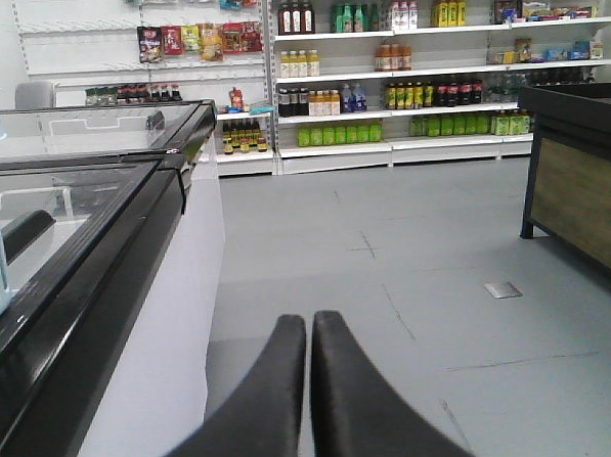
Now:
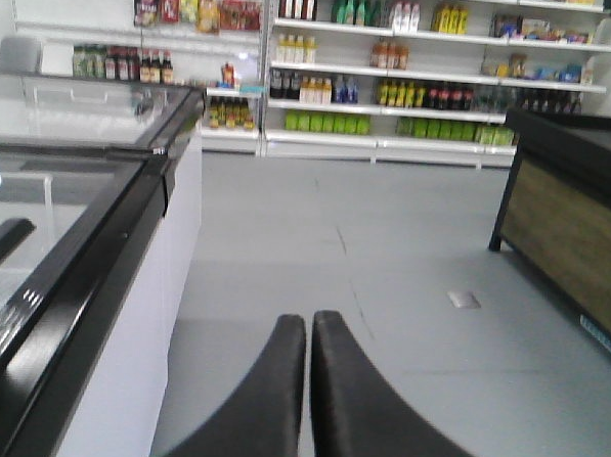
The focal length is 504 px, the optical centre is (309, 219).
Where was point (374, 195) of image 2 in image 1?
[395, 197]
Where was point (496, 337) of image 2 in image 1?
[541, 320]
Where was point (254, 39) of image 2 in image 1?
[257, 60]
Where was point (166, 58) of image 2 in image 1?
[175, 90]
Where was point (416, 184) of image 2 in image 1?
[436, 181]
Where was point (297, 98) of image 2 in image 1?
[306, 113]
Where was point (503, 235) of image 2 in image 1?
[533, 220]
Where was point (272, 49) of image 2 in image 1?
[276, 67]
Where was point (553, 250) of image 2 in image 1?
[588, 225]
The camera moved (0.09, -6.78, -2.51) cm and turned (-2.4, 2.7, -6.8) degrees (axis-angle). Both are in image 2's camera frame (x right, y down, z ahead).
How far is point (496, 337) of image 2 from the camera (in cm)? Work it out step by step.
Match in image 1: (541, 320)
Lens distortion: small
With the camera's turn undone = (541, 320) rotated by (2.4, -2.7, 6.8) degrees = (499, 321)
Disparity in y = 321 − 337 = -16 px
Pixels from centre = 321 − 219 = 102 px
Depth = (focal length × move down − pixels from centre × move ahead) ÷ disparity = (504 × (-6.78) − 102 × (-2.51)) ÷ (-16) = (-3417.12 − (-256.02)) ÷ (-16) = -3161.1 ÷ (-16) = 197.6 cm
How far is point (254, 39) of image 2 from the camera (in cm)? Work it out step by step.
Match in image 1: (257, 60)
Lens distortion: small
With the camera's turn undone = (257, 60) rotated by (2.4, -2.7, 6.8) degrees = (253, 29)
Disparity in y = 29 − 39 = -10 px
Pixels from centre = 29 − 219 = -190 px
Depth = (focal length × move down − pixels from centre × move ahead) ÷ disparity = (504 × (-6.78) − (-190) × (-2.51)) ÷ (-10) = (-3417.12 − 476.9) ÷ (-10) = -3894.02 ÷ (-10) = 389.4 cm
